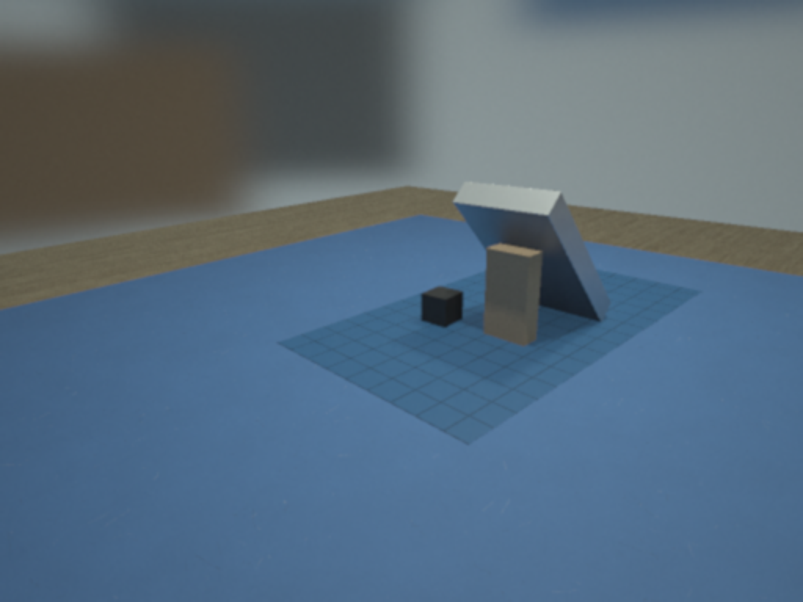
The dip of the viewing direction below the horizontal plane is 20°.
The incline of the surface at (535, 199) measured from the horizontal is 43°.
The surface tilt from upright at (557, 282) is 43°.
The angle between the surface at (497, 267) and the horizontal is 90°.
